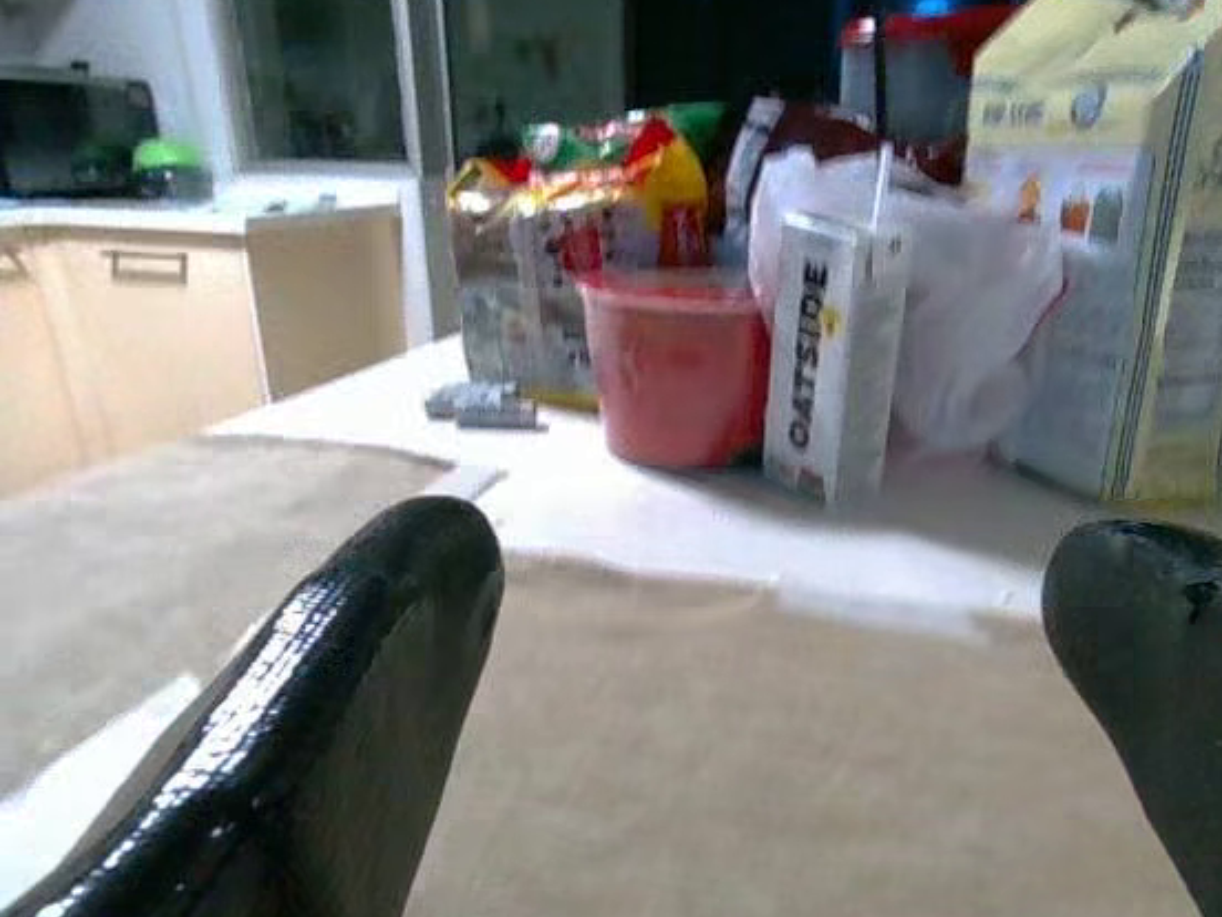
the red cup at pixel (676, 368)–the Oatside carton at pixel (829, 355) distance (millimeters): 76
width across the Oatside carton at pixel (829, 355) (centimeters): 5.5
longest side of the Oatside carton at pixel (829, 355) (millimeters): 117
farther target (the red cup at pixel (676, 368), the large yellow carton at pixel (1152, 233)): red cup
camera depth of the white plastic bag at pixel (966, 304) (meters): 0.365
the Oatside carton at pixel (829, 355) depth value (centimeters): 36.2
